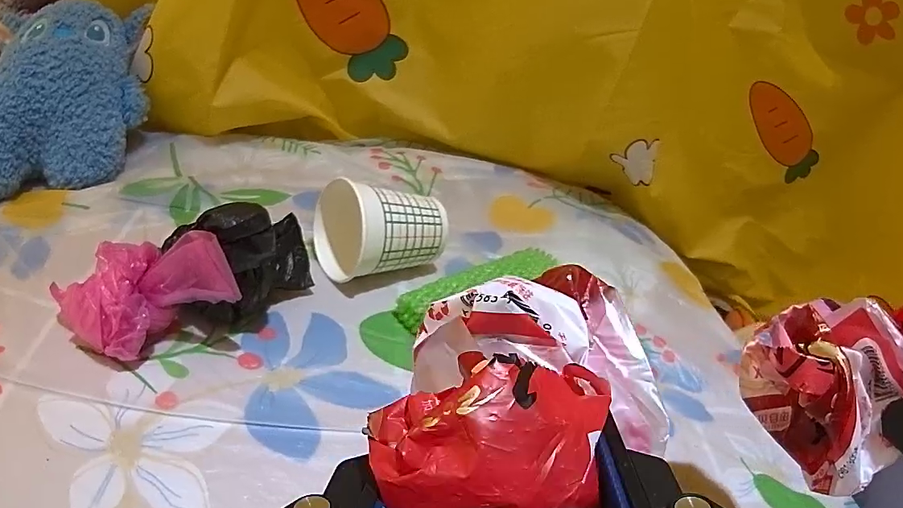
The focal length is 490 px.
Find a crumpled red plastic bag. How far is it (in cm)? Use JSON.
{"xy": [489, 462], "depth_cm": 8.7}
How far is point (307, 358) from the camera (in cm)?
25.4
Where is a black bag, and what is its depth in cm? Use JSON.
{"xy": [256, 253], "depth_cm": 22.0}
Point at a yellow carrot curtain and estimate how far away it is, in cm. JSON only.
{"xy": [590, 27], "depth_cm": 39.5}
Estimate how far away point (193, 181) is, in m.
0.337
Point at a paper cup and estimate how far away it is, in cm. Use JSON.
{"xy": [381, 241], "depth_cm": 29.8}
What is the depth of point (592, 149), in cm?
48.6
